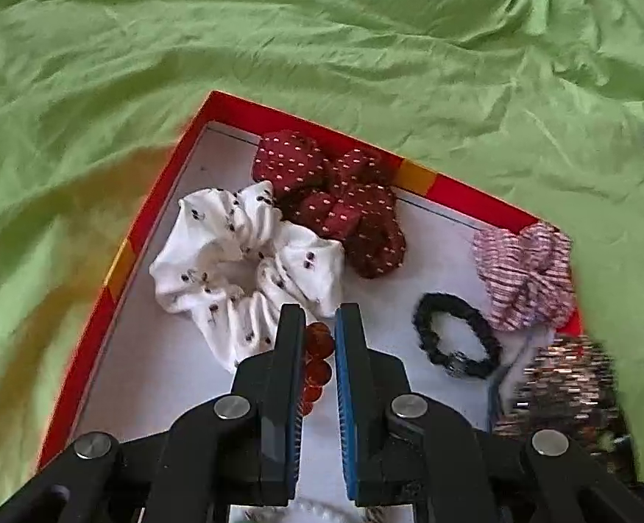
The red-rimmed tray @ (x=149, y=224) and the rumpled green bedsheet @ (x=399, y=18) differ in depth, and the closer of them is the red-rimmed tray.
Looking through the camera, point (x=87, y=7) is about twelve inches away.
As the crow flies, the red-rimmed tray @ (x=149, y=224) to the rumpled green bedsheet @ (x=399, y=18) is fourteen inches.
